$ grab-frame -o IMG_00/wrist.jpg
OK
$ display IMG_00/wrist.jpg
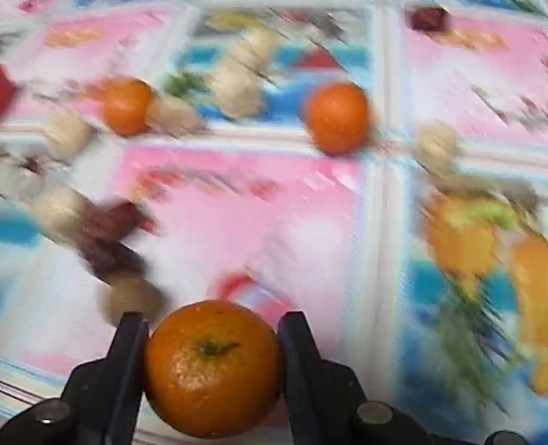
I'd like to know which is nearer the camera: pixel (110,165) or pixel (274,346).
pixel (274,346)
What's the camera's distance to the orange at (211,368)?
about 9.6 cm
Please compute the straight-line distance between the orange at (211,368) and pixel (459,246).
about 12.6 cm
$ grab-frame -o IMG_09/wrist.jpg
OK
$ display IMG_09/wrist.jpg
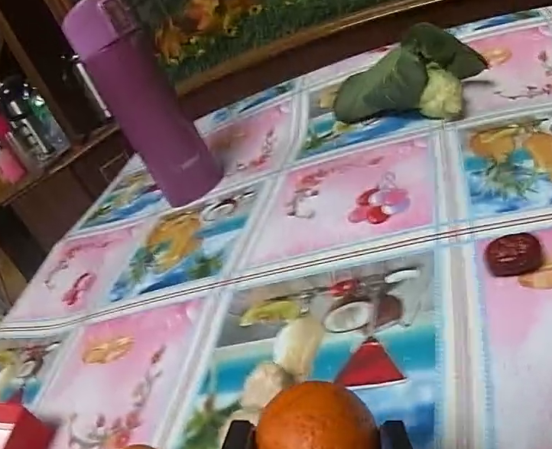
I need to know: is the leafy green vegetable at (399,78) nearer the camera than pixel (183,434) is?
no
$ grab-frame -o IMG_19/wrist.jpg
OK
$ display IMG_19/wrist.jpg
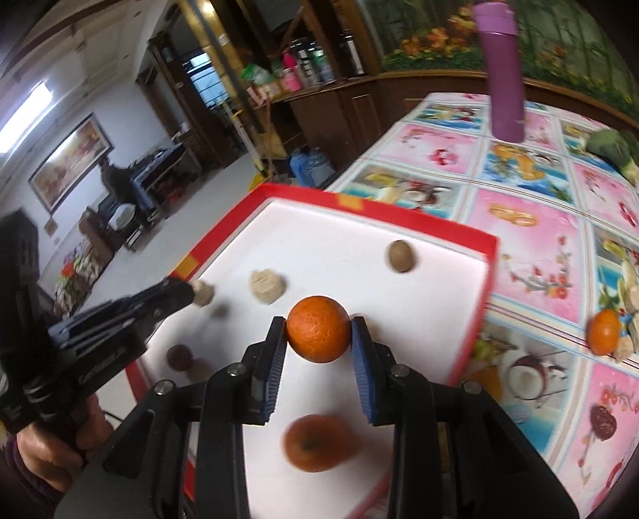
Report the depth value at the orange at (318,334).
about 10.8 cm
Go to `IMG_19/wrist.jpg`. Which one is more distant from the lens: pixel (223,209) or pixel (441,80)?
pixel (223,209)
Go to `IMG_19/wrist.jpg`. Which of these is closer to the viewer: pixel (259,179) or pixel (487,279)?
pixel (487,279)
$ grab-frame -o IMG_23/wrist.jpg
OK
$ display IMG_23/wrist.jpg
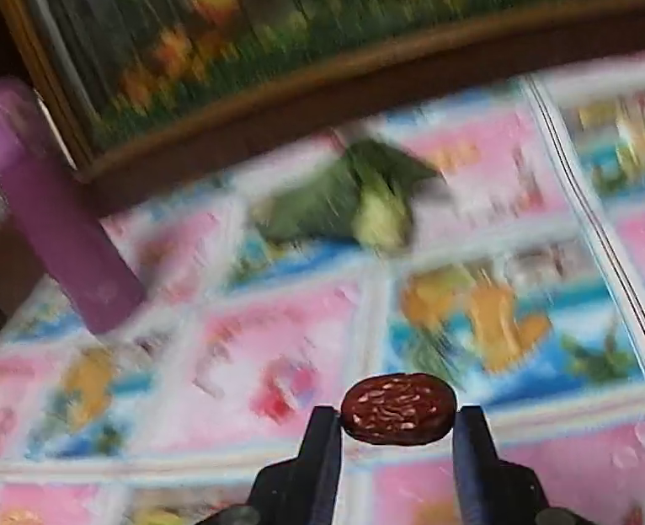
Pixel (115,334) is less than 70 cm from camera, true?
yes
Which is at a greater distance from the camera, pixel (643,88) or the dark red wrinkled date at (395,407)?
pixel (643,88)
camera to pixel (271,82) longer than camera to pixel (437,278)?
yes
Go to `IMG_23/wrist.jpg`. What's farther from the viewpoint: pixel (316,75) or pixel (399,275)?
pixel (316,75)
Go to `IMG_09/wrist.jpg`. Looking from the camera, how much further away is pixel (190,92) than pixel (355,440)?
about 126.3 cm
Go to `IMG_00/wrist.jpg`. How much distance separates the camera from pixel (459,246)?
about 18.1 cm
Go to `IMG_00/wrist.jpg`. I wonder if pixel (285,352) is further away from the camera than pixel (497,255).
no
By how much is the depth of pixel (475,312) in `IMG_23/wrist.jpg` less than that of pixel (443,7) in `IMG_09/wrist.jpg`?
76.7 cm
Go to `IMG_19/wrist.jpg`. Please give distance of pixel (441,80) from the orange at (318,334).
about 130.8 cm
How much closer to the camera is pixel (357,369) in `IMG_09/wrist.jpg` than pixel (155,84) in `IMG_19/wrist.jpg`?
260.4 cm
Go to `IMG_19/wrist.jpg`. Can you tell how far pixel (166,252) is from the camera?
about 219.5 cm
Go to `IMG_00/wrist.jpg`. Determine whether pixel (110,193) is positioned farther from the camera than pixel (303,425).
yes
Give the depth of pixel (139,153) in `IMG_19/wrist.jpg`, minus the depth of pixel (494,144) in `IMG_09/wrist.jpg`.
298.1 cm
